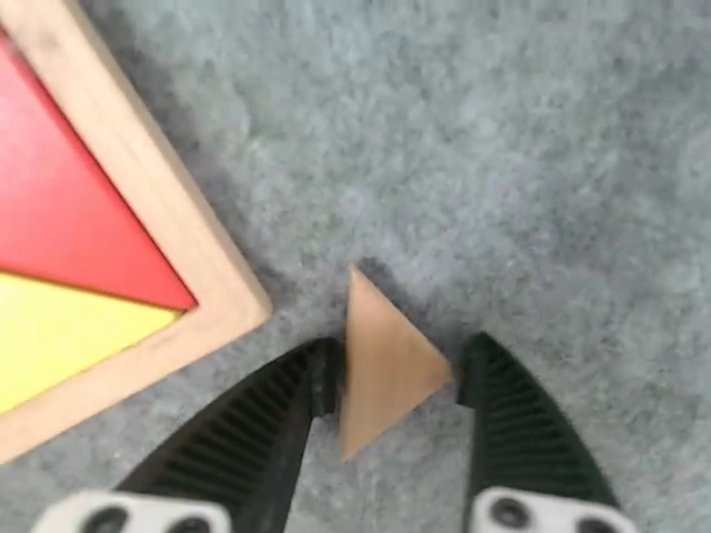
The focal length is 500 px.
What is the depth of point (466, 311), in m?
0.115
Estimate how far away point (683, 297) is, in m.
0.123
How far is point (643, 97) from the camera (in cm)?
10.5
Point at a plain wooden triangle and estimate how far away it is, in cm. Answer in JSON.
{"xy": [383, 368], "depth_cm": 11.1}
